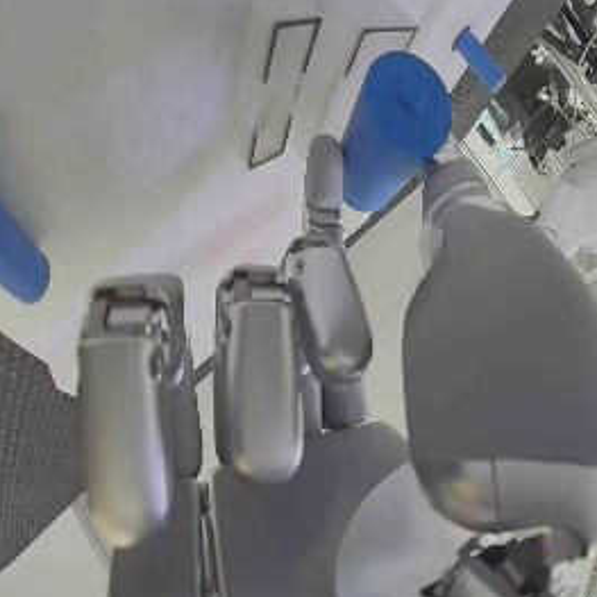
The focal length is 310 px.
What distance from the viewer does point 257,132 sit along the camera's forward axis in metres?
0.112

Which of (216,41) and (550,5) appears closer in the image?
(216,41)

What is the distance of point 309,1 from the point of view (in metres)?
0.082

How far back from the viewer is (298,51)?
0.086m

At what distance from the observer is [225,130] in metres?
0.111

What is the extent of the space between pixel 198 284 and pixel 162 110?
11.8 cm

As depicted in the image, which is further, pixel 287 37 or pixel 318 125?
pixel 318 125

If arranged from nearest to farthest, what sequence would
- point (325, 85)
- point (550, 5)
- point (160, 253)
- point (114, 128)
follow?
point (114, 128)
point (325, 85)
point (160, 253)
point (550, 5)

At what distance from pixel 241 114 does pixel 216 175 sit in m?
0.027

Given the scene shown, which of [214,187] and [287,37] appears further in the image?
[214,187]

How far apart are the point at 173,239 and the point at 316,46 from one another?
3.76 inches

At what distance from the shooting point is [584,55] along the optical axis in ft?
1.232

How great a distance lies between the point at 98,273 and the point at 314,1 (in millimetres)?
121

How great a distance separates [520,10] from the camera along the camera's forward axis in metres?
0.212

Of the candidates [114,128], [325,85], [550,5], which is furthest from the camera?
[550,5]

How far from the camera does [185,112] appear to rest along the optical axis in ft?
0.302

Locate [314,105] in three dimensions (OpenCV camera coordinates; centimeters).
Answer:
(0.5, -6.3, 11.5)

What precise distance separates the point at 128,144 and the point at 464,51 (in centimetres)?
20.6

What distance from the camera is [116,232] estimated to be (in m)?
0.112

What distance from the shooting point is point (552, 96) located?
108.5cm

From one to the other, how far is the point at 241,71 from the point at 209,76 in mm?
12

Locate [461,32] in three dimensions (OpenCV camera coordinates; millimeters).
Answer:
(108, -147, 156)

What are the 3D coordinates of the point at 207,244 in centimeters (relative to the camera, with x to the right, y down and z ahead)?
(-5.1, -2.3, 16.8)
